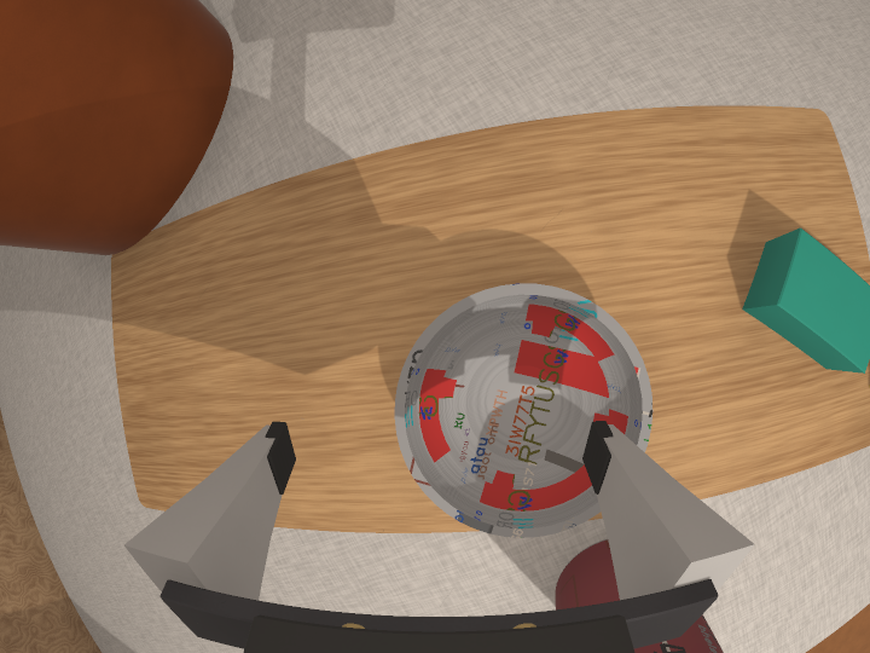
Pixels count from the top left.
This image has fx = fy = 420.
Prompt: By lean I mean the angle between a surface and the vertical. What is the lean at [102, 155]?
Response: Approx. 3°

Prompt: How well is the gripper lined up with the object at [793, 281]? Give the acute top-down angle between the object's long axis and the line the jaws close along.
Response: Approx. 28°

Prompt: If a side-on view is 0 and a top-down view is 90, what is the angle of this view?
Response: Approx. 77°

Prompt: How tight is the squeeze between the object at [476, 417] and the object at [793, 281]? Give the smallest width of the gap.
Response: Approx. 71 millimeters

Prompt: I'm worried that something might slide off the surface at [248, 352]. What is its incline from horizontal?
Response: Approx. 0°

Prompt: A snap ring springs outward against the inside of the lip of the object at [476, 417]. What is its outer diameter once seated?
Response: Approx. 94 millimeters

